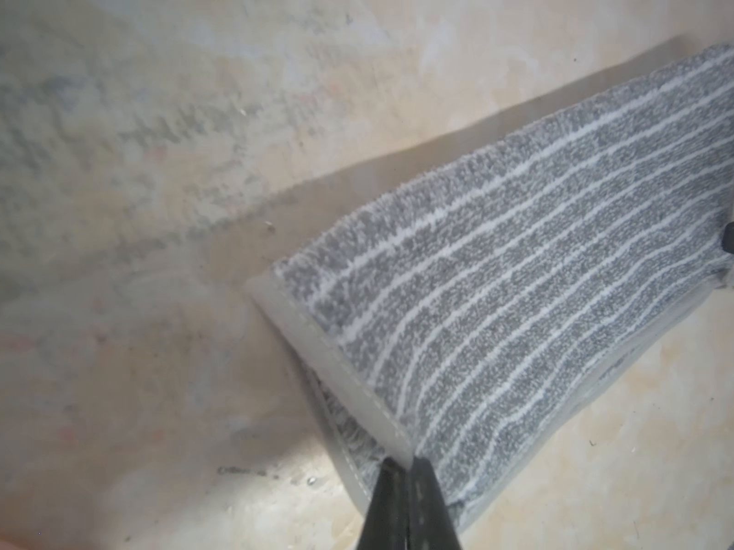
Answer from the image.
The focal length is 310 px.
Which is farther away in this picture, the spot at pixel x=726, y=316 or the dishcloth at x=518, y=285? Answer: The spot at pixel x=726, y=316.
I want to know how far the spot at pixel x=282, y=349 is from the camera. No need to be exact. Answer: 11 cm.
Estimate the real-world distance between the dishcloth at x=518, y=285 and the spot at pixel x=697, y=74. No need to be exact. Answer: 14 cm.
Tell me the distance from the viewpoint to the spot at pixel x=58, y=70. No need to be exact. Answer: 9 cm.
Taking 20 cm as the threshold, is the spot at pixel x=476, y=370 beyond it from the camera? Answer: No.
